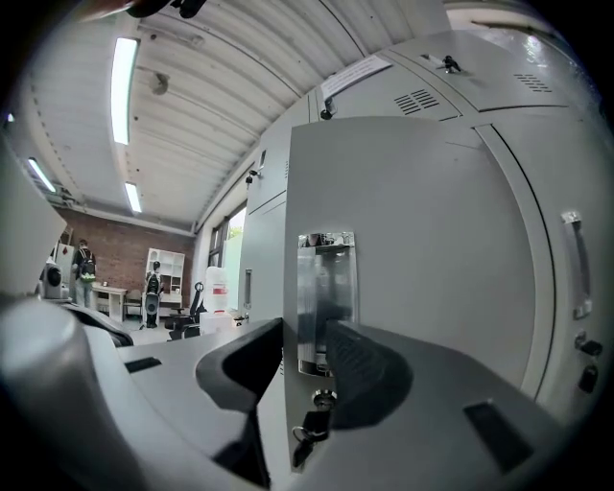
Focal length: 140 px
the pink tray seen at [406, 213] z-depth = No pink tray in view
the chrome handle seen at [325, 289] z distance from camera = 0.10 metres
